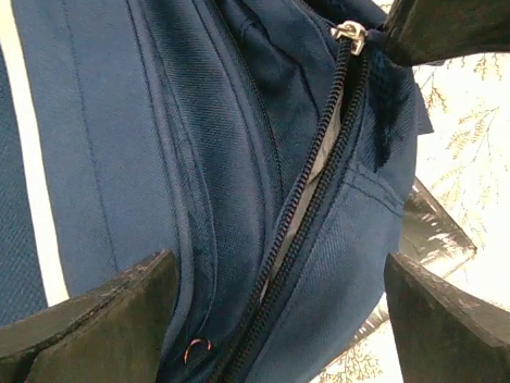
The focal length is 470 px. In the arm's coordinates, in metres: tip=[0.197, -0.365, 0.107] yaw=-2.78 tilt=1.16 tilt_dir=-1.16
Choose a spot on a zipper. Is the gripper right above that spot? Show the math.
Zipper: at (310, 172)
Where the gripper would land: (272, 264)
Offset right in the picture ≈ 0.013 m
Offset up in the picture ≈ 0.027 m
Picture right, in the arm's axes = (cos(yaw), sin(yaw)) = (cos(-2.78), sin(-2.78)) = (-0.935, -0.354)
Picture up, in the arm's axes = (-sin(yaw), cos(yaw)) = (0.354, -0.935)
Move = offset right × picture right + offset up × picture up = 0.013 × (-0.935, -0.354) + 0.027 × (0.354, -0.935) = (-0.003, -0.030) m
Target = tip + move = (0.197, -0.365) + (-0.003, -0.030) = (0.194, -0.395) m
Length of the move = √((-0.003)² + (-0.030)²) = 0.030 m
Lined up (within 0.02 m)? 0.030 ≥ 0.02, so no
